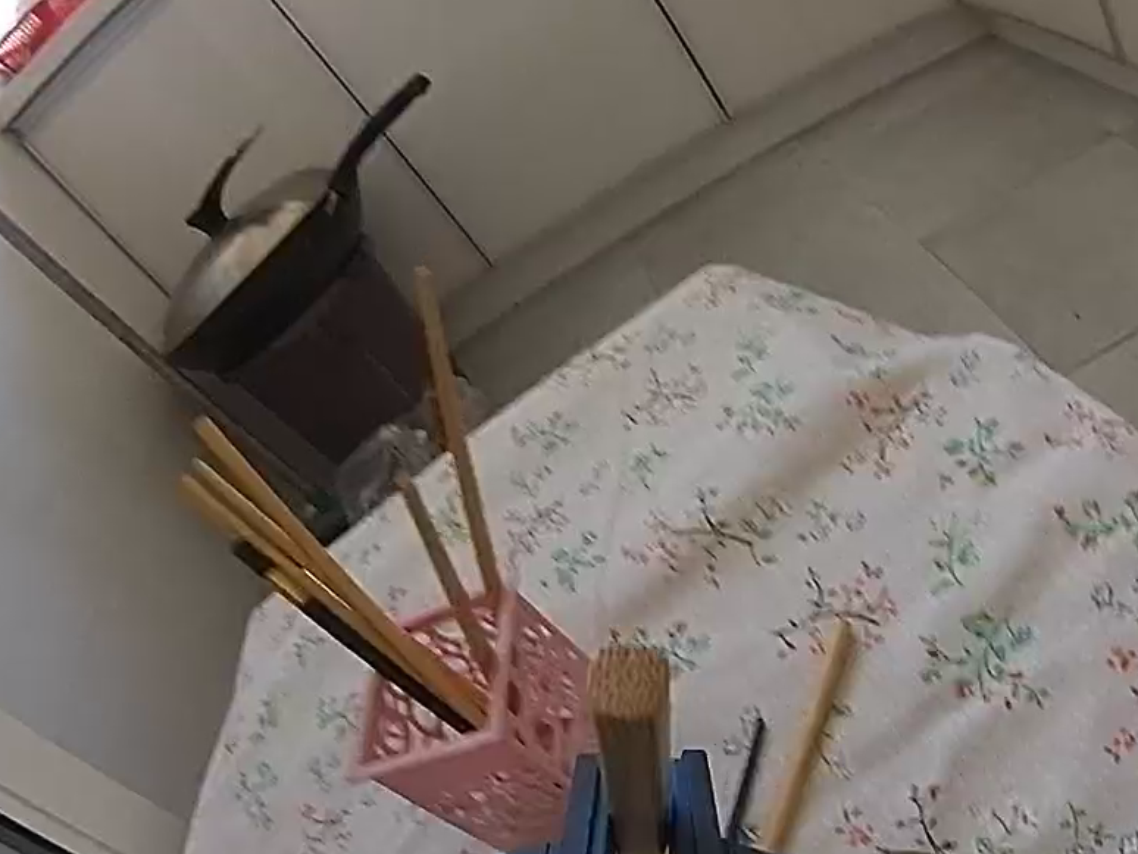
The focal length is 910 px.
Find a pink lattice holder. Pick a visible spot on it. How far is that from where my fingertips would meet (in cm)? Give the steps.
Where the fingertips would meet: at (650, 812), depth ≈ 12.9 cm
Pink lattice holder: at (497, 782), depth ≈ 33.4 cm
Forward = object depth - fingertip depth = 33.4 - 12.9 = 20.5 cm
Right of the fingertips ≈ -5.6 cm
Down from the fingertips ≈ 4.7 cm
Distance = √(forward² + right² + down²) = √(20.5² + (-5.6)² + 4.7²) = 21.8 cm
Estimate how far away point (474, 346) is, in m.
1.32
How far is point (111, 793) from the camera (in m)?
0.56
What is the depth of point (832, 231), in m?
1.03
